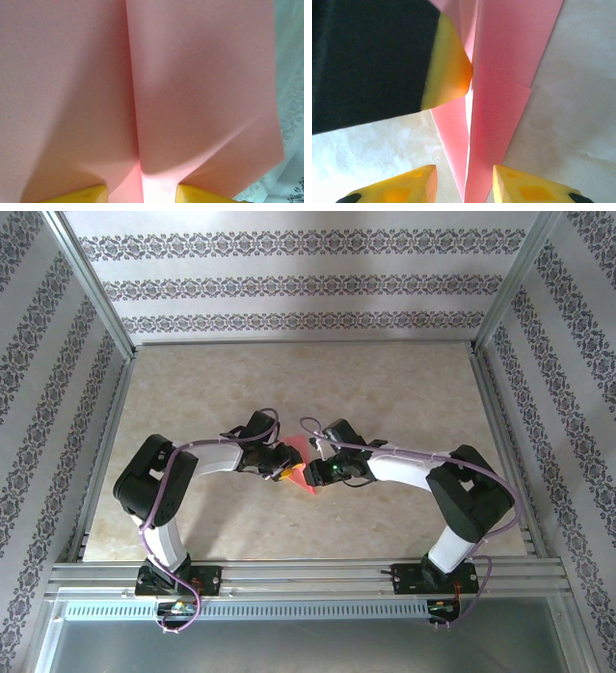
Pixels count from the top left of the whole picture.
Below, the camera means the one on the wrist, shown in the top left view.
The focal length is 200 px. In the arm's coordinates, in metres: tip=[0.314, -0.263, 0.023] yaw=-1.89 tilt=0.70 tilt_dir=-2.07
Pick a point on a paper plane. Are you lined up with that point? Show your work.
Paper plane: pixel (198, 82)
Spot straight below the gripper: (130, 183)
Gap right in the image ≈ 0.033 m
Gap up in the image ≈ 0.046 m
Image right, in the arm's axes = (cos(yaw), sin(yaw)) = (cos(-1.89), sin(-1.89)) = (-0.314, -0.949)
Image up, in the arm's axes = (-sin(yaw), cos(yaw)) = (0.949, -0.314)
Move = gap right · image right + gap up · image up = 0.033 · (-0.314, -0.949) + 0.046 · (0.949, -0.314) = (0.033, -0.046) m
Target = tip + move = (0.314, -0.263) + (0.033, -0.046) = (0.347, -0.309) m
Distance to move = √(0.033² + (-0.046)²) = 0.057 m
Lined up (within 0.02 m)? 0.057 ≥ 0.02, so no
